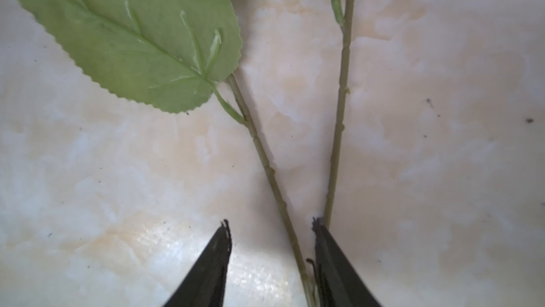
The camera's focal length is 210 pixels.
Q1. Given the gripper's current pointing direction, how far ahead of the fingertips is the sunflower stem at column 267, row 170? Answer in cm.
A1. 2.9 centimetres or so.

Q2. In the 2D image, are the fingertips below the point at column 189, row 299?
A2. No.

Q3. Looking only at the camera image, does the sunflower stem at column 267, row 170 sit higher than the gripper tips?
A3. Yes.

